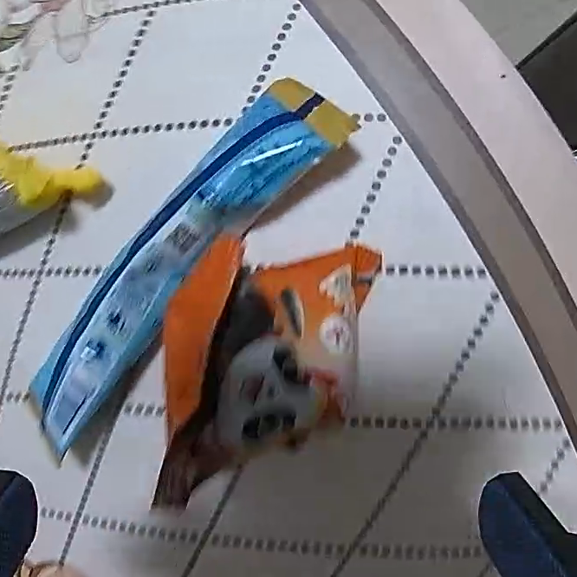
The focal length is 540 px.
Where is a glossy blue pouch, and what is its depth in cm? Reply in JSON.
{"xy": [291, 127], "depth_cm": 18.4}
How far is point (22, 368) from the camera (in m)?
0.22
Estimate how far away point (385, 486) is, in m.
0.20
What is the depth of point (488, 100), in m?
0.17
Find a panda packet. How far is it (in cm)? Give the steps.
Position in the image: (257, 346)
Edges: (164, 369), (355, 382)
Apparent size = sqrt((355 - 164)^2 + (382 - 369)^2) = 191 px
Real size: about 7.3 cm
Depth = focal length * real size / apparent size = 540 * 7.3 / 191 = 20.6 cm
